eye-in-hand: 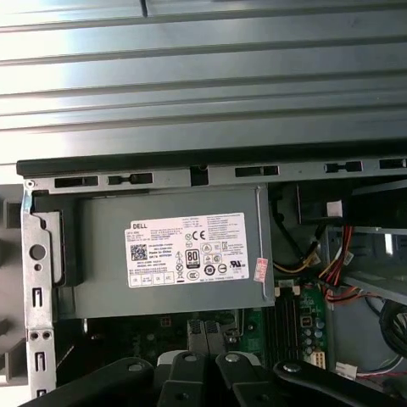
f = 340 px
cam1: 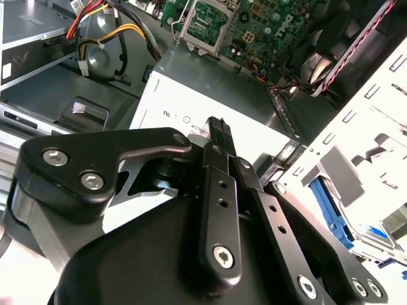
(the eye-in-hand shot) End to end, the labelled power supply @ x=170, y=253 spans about 12cm.
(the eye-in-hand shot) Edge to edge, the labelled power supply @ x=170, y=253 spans 8cm.
